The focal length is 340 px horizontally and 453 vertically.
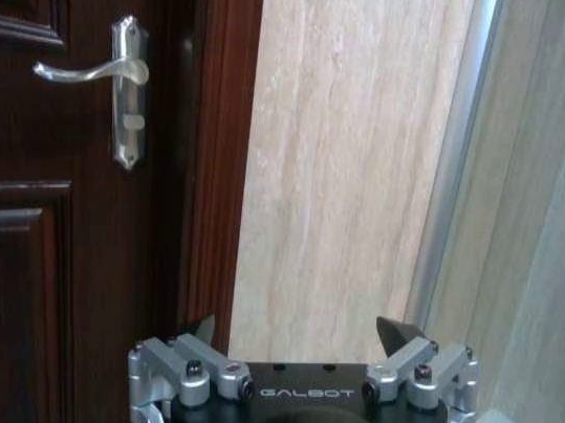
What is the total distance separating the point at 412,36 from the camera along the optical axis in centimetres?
61.4

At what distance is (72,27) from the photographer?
1.382 feet

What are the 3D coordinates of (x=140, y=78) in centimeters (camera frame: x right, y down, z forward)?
(-18.5, -13.1, 44.5)

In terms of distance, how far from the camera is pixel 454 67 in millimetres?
706

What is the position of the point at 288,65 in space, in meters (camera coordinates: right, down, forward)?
(0.009, -0.156, 0.489)

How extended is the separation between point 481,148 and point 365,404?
85.9 cm

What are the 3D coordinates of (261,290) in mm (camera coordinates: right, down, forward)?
(-34, 96, 554)

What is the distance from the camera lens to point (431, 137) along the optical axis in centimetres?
71.5

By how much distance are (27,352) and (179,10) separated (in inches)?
16.23

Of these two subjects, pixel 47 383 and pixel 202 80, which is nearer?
pixel 202 80

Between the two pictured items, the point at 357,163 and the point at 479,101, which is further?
the point at 479,101

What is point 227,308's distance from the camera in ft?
1.644

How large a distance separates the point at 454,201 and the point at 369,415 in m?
0.708

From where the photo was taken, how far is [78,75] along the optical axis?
1.296 feet

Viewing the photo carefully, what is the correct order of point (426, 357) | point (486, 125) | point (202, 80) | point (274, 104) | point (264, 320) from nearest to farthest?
point (426, 357) < point (202, 80) < point (274, 104) < point (264, 320) < point (486, 125)

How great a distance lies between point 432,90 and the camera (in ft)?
2.239

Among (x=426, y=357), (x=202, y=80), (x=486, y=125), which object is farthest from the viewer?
(x=486, y=125)

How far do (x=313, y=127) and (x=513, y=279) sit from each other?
109.6 centimetres

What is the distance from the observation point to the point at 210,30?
40.9 centimetres

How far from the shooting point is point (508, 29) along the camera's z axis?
2.570ft

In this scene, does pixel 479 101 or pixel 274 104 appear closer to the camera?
pixel 274 104

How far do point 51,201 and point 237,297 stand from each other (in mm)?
273

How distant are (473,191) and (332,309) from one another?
45.2 cm
